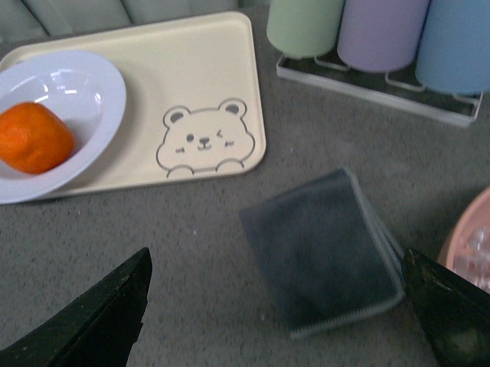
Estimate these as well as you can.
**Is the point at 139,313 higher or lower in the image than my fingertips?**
lower

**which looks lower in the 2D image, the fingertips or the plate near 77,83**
the fingertips

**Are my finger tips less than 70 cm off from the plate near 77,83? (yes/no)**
yes

